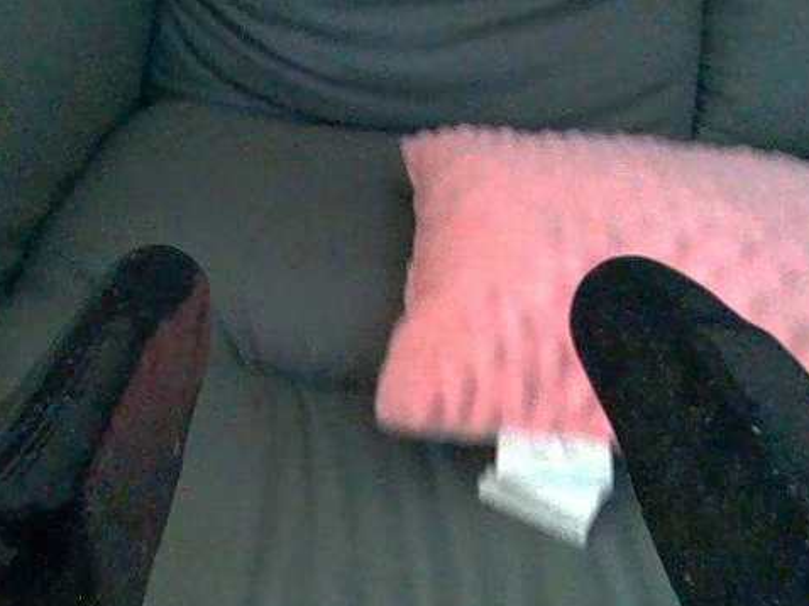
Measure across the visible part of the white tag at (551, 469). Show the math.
Physical span ≈ 4.0 cm
Opposite edges: (529, 523), (564, 440)
Apparent span = √((564 − 529)² + (523 − 440)²) = 90 px
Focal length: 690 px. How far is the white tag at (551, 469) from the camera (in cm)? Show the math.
Distance = focal length × physical span / apparent span = 690 × 4.0 / 90 = 30.7 cm
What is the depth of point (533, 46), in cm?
57.0
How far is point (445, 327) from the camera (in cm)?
29.9
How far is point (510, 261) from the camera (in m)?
0.310
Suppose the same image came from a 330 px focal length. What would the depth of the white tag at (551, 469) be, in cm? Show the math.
Distance = focal length × physical span / apparent span = 330 × 4.0 / 90 = 14.7 cm
